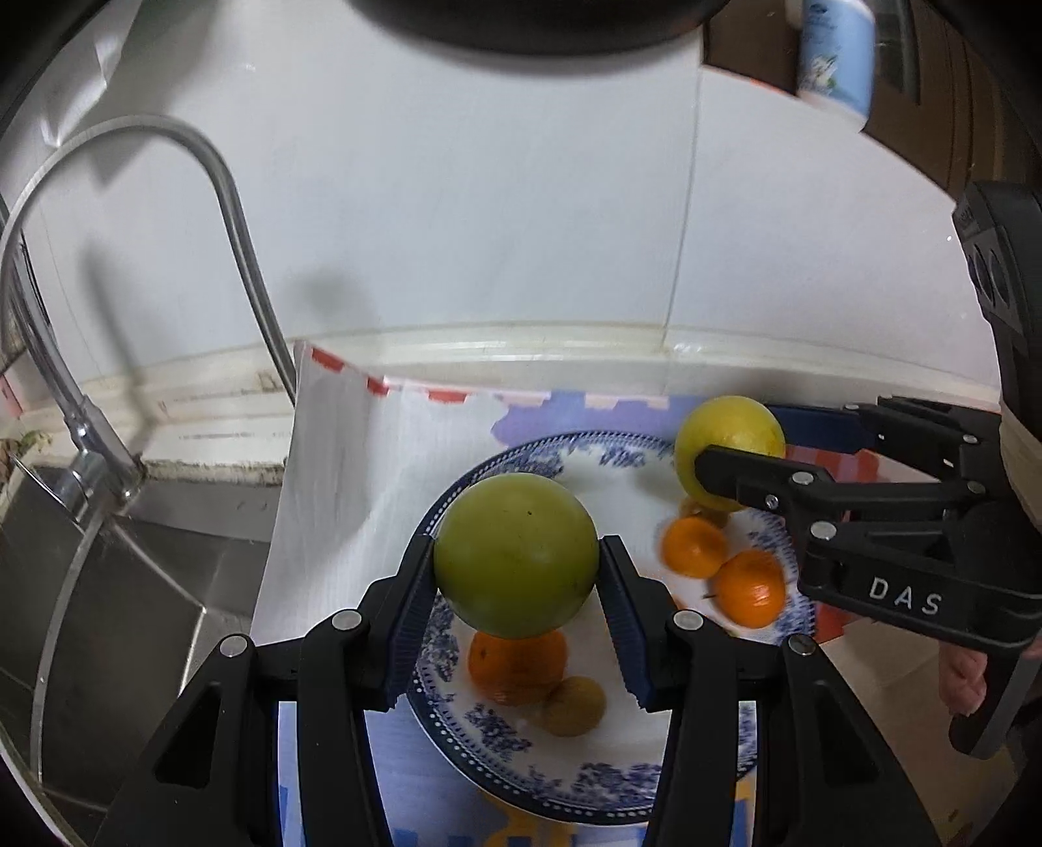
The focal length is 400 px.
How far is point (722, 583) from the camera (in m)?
0.17
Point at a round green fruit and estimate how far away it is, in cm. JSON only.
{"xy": [515, 545], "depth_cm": 9.6}
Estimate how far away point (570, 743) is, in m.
0.13
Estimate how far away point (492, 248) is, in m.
0.22
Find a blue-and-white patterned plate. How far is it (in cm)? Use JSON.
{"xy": [602, 775], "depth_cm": 11.9}
